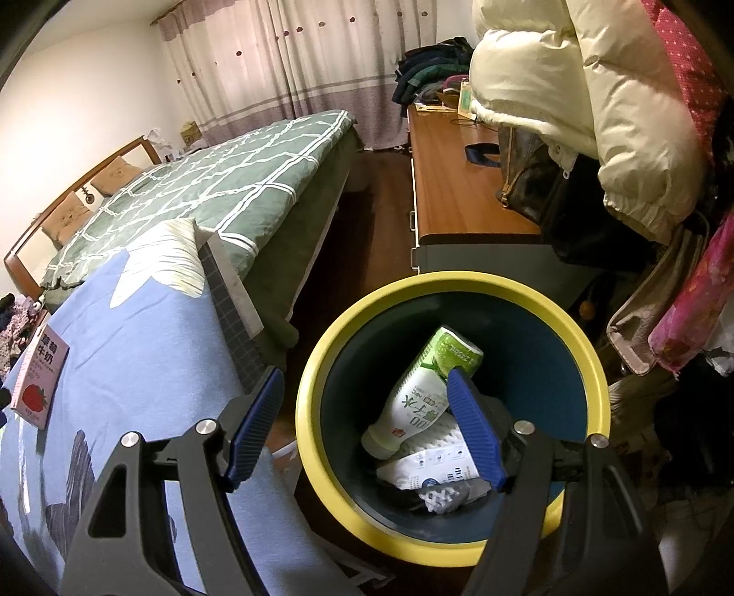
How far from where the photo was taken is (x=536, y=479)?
0.049m

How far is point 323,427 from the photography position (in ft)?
0.606

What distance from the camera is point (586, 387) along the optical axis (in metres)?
0.157

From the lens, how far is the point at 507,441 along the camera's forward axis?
0.221 feet

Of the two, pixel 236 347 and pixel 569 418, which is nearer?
pixel 569 418

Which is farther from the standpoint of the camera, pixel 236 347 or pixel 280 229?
pixel 280 229

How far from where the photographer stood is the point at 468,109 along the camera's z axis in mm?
1100

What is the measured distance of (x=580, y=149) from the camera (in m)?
0.164

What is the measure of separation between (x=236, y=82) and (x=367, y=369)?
317.4 centimetres

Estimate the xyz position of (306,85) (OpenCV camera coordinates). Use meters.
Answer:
(-0.545, -2.039, 2.063)

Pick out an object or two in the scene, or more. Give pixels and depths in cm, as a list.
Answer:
- green-and-white bottle [422,390]: 23.7 cm
- yellow-rimmed bin [321,367]: 20.0 cm
- wooden dresser [459,184]: 62.1 cm

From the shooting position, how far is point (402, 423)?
0.244 meters

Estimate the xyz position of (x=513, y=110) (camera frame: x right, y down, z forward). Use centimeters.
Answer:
(14.5, -18.4, 19.9)

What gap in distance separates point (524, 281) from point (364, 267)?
1010 mm

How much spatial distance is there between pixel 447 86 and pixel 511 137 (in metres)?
1.360

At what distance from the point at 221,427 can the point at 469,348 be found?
0.210 meters

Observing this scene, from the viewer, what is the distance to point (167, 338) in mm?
181

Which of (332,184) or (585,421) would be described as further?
(332,184)
